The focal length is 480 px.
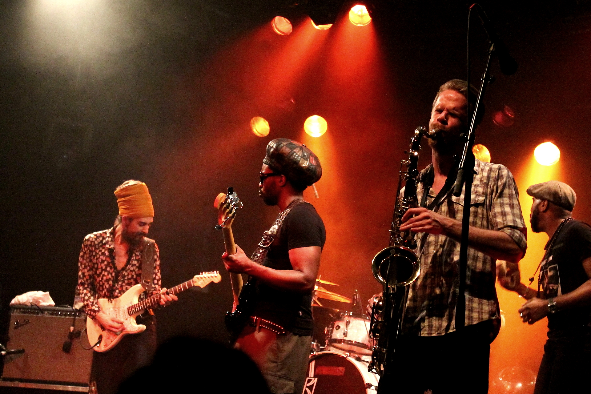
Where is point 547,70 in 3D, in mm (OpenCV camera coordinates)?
(3432, -1729, 6555)

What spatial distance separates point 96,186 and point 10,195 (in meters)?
1.26

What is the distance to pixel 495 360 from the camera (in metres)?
7.28

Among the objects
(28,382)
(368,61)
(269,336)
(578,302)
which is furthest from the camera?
(368,61)

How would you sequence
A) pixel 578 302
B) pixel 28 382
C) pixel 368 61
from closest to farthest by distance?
pixel 578 302 < pixel 28 382 < pixel 368 61

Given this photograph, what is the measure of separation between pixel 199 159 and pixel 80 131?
6.38 feet

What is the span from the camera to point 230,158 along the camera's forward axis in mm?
8375

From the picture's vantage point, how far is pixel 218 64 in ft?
26.0

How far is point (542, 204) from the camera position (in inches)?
167

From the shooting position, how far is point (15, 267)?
746cm

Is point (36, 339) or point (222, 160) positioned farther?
point (222, 160)

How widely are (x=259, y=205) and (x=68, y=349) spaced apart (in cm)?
371

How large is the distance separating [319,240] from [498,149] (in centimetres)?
519

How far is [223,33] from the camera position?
25.3ft

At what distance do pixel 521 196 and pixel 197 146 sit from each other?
5.28m

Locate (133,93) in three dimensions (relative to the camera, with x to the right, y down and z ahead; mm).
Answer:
(-2673, -1707, 7953)

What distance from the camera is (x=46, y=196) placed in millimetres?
7699

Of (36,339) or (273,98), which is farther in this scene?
(273,98)

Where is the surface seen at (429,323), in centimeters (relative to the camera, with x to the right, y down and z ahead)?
(66, 62, 238)

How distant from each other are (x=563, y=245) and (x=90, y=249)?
16.3 feet

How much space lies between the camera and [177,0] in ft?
24.2

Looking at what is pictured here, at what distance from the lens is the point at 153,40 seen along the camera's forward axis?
7676 millimetres
